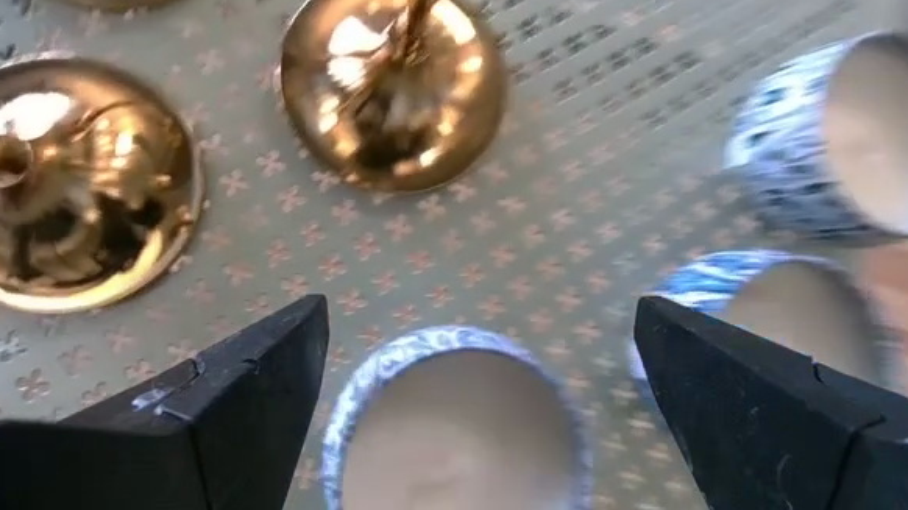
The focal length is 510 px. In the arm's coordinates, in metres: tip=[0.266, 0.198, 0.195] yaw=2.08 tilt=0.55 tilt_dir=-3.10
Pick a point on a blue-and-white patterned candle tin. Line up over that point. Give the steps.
Blue-and-white patterned candle tin: pixel (865, 120)
Going straight down, the gripper lands at: (432, 319)
Error right in the image ≈ 0.153 m
Error up in the image ≈ 0.068 m
Image right, in the arm's axes = (cos(yaw), sin(yaw)) = (cos(2.08), sin(2.08)) = (-0.487, 0.873)
Image up, in the arm's axes = (-sin(yaw), cos(yaw)) = (-0.873, -0.487)
Move = error right × image right + error up × image up = 0.153 × (-0.487, 0.873) + 0.068 × (-0.873, -0.487) = (-0.134, 0.100) m
Target = tip + move = (0.266, 0.198) + (-0.134, 0.100) = (0.132, 0.298) m
Length of the move = √((-0.134)² + 0.100²) = 0.167 m
Lined up already (within 0.02 m)? 0.167 ≥ 0.02, so no
